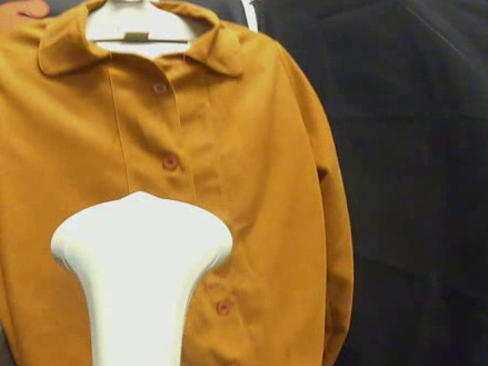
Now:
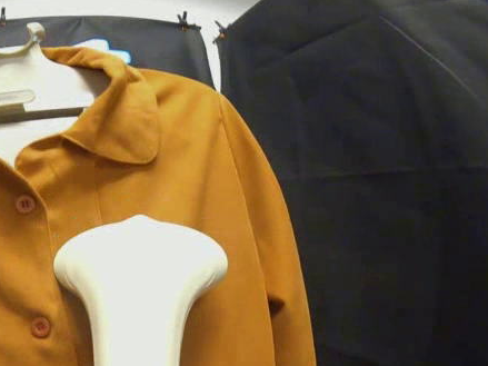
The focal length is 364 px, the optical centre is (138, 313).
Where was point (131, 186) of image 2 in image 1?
[227, 88]
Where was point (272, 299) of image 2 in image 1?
[318, 172]
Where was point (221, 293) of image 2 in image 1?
[285, 161]
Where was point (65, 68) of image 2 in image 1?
[171, 15]
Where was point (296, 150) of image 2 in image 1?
[327, 92]
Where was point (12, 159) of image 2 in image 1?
[154, 60]
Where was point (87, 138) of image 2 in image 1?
[201, 55]
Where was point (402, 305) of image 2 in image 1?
[414, 219]
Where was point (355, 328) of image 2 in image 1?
[375, 238]
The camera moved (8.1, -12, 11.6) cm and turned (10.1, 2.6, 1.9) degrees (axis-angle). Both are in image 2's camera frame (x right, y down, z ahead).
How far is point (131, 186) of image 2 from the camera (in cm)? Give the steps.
Same point in image 1: (227, 88)
Lens distortion: too large to triangulate
Depth ≈ 25.9 cm
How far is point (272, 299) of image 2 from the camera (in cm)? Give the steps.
Same point in image 1: (318, 172)
Lens distortion: too large to triangulate
Depth ≈ 29.4 cm
